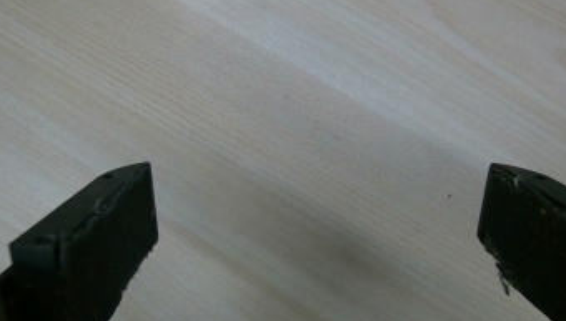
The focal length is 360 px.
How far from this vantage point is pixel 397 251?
143 millimetres

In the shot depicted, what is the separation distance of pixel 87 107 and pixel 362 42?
12.1 centimetres

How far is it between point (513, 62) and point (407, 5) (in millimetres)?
53

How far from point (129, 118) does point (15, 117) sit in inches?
1.90

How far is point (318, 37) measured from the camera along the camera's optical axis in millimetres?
158

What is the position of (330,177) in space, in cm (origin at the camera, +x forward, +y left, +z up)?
(14.8, -1.9, -0.7)

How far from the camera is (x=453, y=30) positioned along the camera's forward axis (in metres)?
0.158

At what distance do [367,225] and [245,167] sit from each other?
54 millimetres

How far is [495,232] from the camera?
0.272 feet

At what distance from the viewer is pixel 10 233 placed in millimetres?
145

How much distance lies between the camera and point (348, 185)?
148 mm

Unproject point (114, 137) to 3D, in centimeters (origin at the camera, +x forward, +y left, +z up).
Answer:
(15.1, 7.0, 1.0)

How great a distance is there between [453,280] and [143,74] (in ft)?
0.501

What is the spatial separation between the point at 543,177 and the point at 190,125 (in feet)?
0.400

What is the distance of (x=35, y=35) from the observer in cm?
15.8

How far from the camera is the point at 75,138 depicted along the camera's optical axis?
0.495ft

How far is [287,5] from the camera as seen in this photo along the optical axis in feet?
0.525

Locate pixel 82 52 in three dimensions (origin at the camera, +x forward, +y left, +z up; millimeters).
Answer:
(157, 87, 47)
